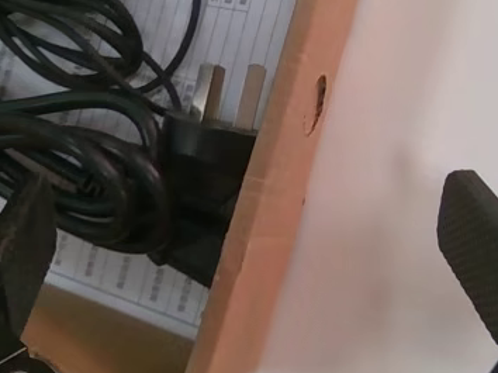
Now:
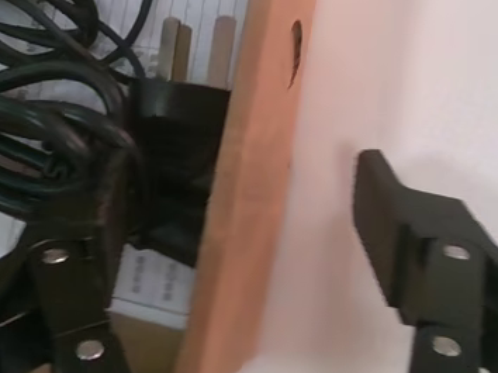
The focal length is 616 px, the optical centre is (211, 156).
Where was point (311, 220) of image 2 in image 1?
[330, 242]
